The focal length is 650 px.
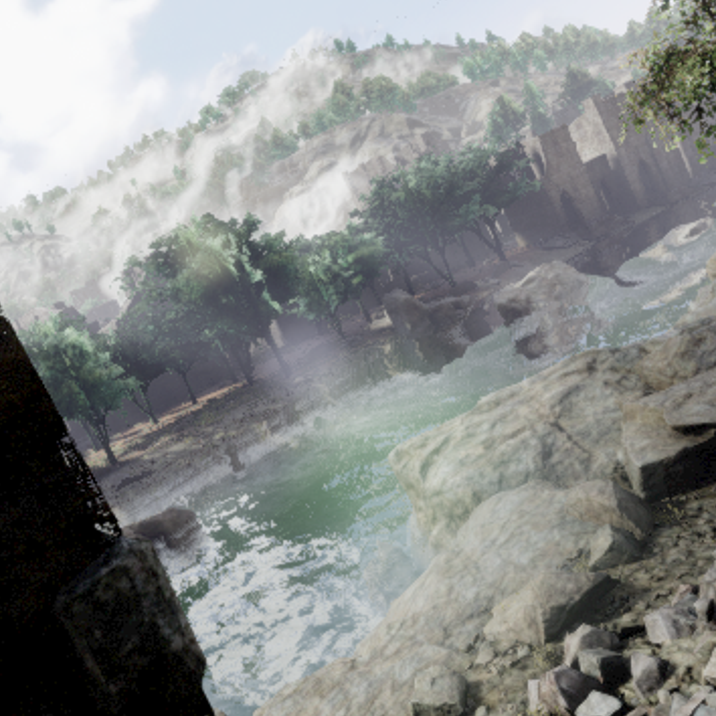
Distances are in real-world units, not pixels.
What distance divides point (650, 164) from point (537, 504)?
70.0 meters

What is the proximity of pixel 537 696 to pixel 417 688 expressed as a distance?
1551 millimetres

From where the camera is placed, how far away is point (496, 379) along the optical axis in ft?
113

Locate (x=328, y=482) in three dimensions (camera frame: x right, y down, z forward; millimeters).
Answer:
(-1418, 5063, 27580)

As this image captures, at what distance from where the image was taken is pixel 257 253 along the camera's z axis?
4331cm

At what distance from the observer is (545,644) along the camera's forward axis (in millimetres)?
9397

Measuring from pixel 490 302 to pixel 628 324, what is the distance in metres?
17.8

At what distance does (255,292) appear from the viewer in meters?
43.2

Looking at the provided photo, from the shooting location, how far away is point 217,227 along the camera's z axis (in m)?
45.6

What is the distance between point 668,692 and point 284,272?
1530 inches

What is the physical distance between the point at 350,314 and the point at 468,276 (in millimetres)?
12464

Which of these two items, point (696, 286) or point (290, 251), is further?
point (290, 251)

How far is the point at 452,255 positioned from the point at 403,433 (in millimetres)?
49598

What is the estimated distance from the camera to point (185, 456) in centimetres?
3439

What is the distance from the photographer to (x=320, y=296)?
49941 millimetres

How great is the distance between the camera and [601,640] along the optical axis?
28.9 ft

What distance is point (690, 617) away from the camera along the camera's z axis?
8.42 meters

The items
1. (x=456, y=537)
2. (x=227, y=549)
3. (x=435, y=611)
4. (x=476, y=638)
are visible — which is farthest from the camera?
(x=227, y=549)

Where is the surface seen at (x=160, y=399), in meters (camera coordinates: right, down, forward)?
(-17.05, 3.51, 53.89)

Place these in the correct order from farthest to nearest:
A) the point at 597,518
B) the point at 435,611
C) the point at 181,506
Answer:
the point at 181,506 > the point at 597,518 > the point at 435,611

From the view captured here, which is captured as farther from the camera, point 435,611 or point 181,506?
point 181,506

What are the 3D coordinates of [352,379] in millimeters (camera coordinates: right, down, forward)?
(-591, 1200, 41143)
